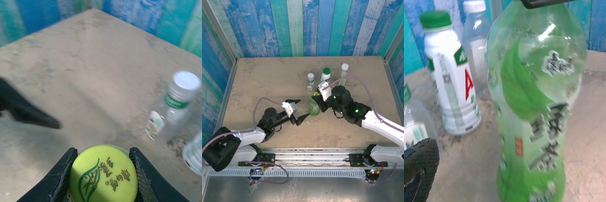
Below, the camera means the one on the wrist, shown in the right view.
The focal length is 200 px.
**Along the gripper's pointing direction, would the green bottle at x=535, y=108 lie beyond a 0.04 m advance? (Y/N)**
N

